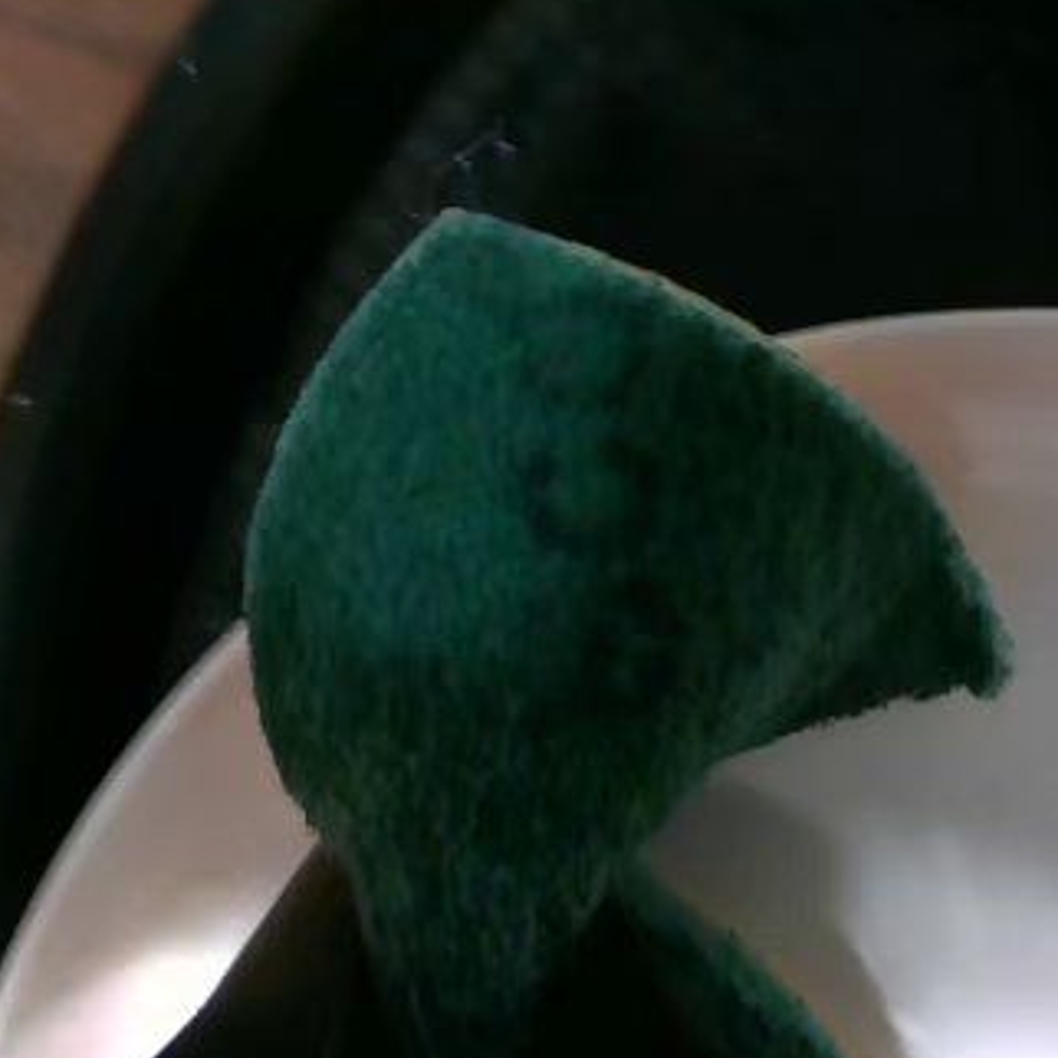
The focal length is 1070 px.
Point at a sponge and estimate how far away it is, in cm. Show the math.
Position in the image: (573, 622)
Opposite edges: (291, 790), (818, 375)
Apparent span = sqrt((818 - 291)^2 + (790 - 375)^2) = 671 px
Actual span ≈ 5.3 cm
Distance from the camera = focal length * actual span / apparent span = 1070 * 5.3 / 671 = 8.5 cm
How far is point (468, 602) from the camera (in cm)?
8.0
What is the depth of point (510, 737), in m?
0.079
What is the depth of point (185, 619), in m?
0.116
